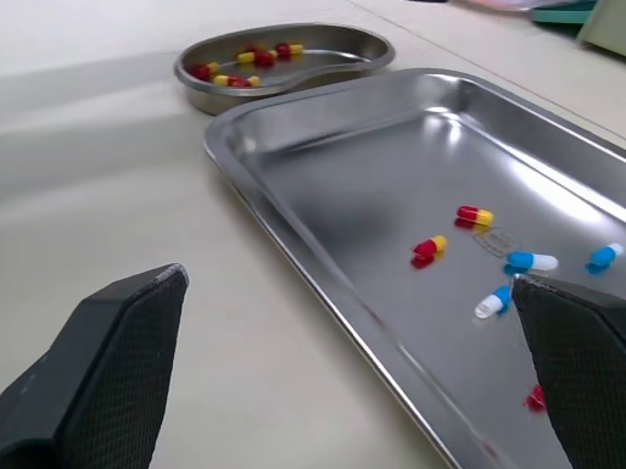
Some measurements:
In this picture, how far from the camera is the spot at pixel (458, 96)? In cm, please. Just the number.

34.0

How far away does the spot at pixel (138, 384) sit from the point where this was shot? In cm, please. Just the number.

7.2

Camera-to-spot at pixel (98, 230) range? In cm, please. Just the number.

24.8

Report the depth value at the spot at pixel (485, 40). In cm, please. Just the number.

47.2

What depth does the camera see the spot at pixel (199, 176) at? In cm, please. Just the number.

28.5

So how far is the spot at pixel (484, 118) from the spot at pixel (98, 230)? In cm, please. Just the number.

25.4

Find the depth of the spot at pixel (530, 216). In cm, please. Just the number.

26.2

